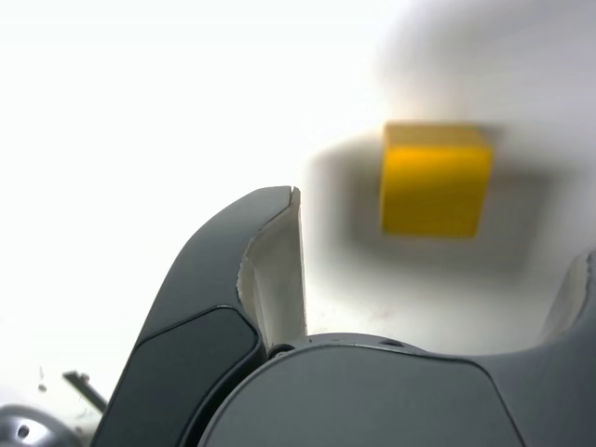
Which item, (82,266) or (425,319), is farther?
(82,266)

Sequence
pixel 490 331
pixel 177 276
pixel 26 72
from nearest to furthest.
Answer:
pixel 177 276
pixel 26 72
pixel 490 331

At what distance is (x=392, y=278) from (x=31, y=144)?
0.24 meters

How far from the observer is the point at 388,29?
0.16 meters

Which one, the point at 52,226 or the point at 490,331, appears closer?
the point at 490,331

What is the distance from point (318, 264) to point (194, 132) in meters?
0.11

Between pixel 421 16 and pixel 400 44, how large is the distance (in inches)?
0.51

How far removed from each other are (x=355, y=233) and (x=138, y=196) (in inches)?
5.31

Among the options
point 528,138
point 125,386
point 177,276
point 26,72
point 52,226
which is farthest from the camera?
point 52,226

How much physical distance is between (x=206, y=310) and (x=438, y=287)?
0.588ft

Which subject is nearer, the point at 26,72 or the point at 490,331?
the point at 26,72

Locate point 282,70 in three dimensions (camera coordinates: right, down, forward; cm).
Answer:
(-0.6, -7.4, 17.4)

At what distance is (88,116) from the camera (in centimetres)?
20.5

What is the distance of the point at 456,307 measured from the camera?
0.731 ft

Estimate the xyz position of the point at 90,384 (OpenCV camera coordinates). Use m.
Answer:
(-0.193, 0.151, 0.340)

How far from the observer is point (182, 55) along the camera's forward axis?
7.04 inches

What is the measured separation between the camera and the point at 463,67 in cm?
15.9

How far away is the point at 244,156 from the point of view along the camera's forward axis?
19.9 cm

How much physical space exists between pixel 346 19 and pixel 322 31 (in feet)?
0.04

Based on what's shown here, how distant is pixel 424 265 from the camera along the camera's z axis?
21.2cm

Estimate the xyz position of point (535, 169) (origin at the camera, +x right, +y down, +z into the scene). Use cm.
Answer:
(11.6, -2.7, 17.4)

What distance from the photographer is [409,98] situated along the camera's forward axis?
0.17m

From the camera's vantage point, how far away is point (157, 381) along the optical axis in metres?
0.06
